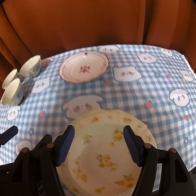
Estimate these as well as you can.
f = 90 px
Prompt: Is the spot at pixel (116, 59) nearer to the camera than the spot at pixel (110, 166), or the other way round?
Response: spot at pixel (110, 166)

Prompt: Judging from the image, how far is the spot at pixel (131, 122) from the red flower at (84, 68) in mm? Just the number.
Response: 250

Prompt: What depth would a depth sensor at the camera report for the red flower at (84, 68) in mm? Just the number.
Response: 328

